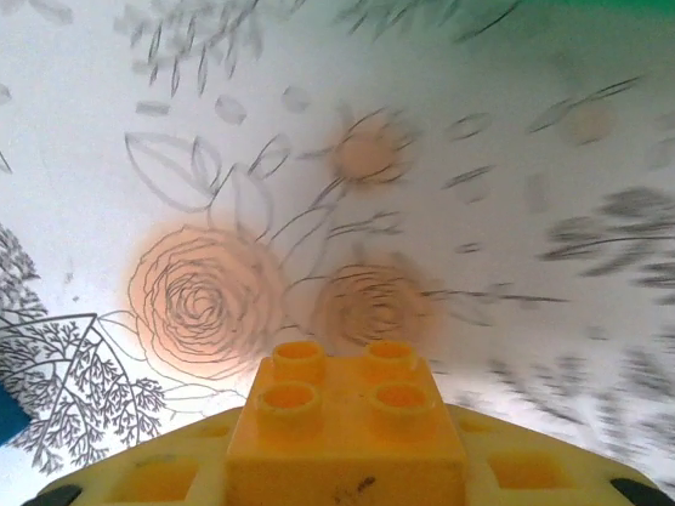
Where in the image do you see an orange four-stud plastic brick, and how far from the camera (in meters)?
(346,425), 0.072 meters

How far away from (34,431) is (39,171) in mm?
70

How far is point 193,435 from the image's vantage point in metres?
0.078

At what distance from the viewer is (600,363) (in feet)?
0.367

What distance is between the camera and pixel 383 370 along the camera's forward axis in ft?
0.287

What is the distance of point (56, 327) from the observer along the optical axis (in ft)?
0.401

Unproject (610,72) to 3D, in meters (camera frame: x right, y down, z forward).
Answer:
(0.060, -0.040, 0.103)

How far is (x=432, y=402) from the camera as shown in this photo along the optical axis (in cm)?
7.2

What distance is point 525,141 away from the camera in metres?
0.106

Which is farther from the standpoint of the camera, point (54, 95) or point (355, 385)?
point (54, 95)

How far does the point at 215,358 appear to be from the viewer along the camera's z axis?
4.71 inches

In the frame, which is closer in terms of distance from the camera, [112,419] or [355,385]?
[355,385]

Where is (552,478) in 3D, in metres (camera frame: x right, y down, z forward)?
(0.032, 0.034, 0.070)

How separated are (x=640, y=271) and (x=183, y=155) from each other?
11.0cm

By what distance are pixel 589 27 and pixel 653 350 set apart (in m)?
0.075

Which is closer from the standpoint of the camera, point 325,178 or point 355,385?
point 355,385

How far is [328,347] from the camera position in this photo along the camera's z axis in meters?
0.117

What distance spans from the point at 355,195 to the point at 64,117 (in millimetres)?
73
